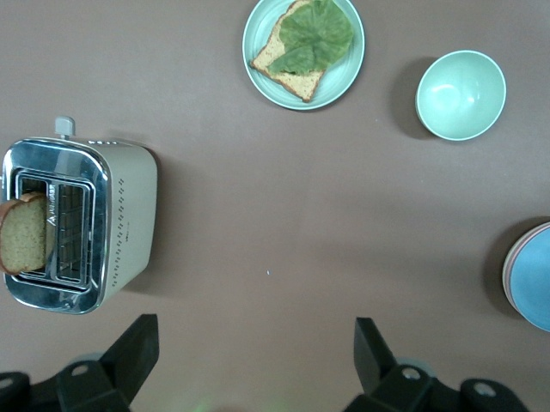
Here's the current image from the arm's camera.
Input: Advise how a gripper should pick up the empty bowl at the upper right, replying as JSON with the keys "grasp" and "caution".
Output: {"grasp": "pinch the rim with one finger inside and one outside", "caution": "use gentle force and keep it level so it doesn't slip"}
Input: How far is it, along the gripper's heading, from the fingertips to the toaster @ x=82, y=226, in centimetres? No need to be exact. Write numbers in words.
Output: Thirty-two centimetres
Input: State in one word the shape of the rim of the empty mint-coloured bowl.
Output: Round
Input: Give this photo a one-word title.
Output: Breakfast
